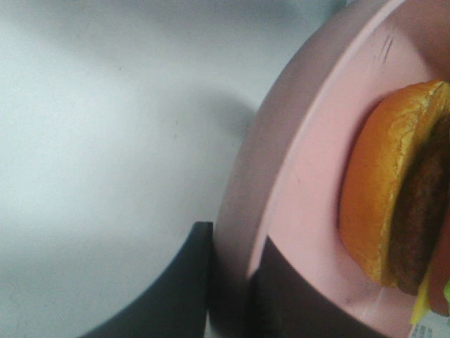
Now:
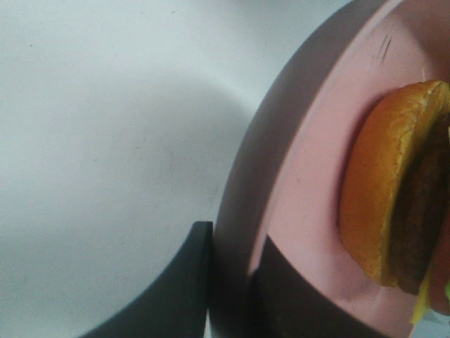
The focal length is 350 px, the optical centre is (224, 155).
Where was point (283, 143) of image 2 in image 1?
moved
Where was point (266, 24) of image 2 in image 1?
[182, 96]
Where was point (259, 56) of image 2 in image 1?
[176, 139]
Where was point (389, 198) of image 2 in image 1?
moved
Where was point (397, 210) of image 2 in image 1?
moved
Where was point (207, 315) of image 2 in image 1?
moved
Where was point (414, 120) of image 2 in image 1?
moved
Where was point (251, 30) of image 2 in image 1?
[157, 108]
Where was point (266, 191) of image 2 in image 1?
moved
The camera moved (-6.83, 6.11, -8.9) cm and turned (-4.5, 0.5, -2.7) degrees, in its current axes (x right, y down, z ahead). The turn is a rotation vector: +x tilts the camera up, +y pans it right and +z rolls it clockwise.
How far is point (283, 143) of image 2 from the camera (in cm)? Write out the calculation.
Same point in image 1: it moved, so can't triangulate
Depth by eye ~ 8.2 cm
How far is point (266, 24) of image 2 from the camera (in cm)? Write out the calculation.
Same point in image 1: (182, 96)
Lens distortion: small
Corrected for the turn = (182, 96) rotated by (4.5, -0.5, 2.7) degrees = (182, 65)
Parallax in x = 182 - 266 = -84 px
Pixels from centre = 182 - 224 = -42 px
Depth = (focal length * move right - pixels from centre * move ahead) / parallax = (350 * (-6.83) - (-42) * (-8.9)) / (-84) = (-2390.5 - 373.8) / (-84) = -2764.3 / (-84) = 32.9 cm
